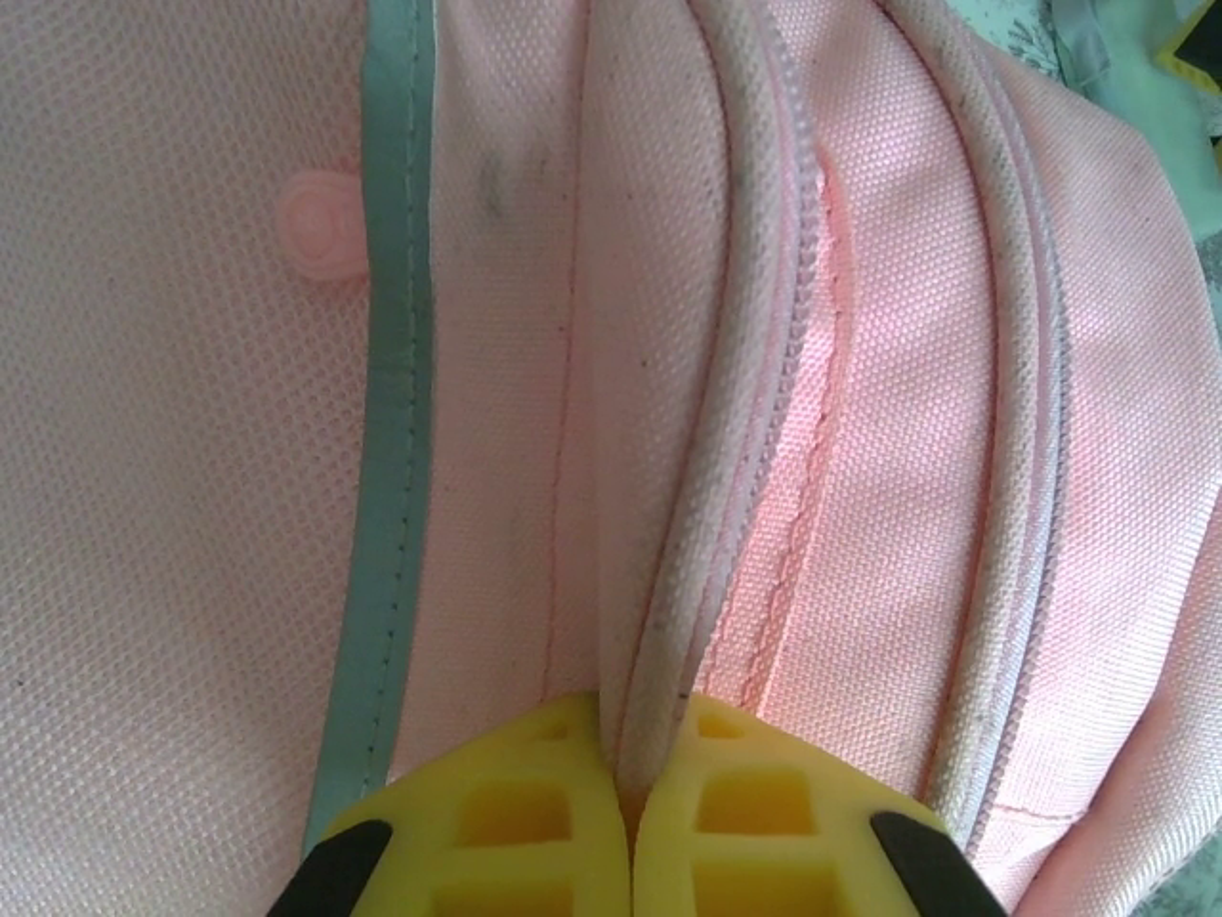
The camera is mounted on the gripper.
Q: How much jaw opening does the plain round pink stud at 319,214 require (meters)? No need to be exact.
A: Close to 0.01 meters.
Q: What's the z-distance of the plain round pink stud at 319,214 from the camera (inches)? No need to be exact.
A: The camera is 4 inches from the plain round pink stud at 319,214.
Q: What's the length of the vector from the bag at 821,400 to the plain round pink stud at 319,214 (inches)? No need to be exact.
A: I get 3 inches.
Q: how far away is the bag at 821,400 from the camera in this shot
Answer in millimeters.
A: Close to 97 millimeters.
